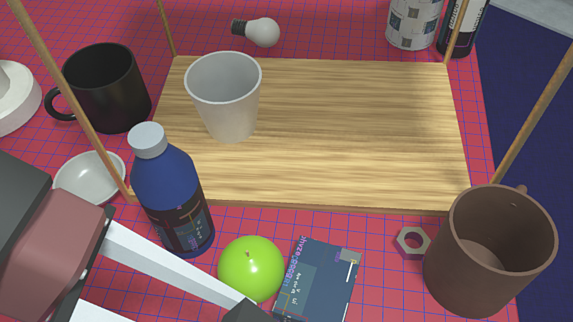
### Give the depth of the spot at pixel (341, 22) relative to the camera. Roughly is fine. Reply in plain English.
As far as I can tell, the spot at pixel (341, 22) is 74 centimetres from the camera.

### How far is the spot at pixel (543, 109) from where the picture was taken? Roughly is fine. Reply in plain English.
From where the picture was taken, the spot at pixel (543, 109) is about 36 centimetres away.

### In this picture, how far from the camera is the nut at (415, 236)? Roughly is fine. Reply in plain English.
From where the picture was taken, the nut at (415, 236) is about 49 centimetres away.

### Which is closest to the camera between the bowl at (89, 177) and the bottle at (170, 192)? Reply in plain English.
Weighing the bowl at (89, 177) against the bottle at (170, 192) for camera distance, the nearer is the bottle.

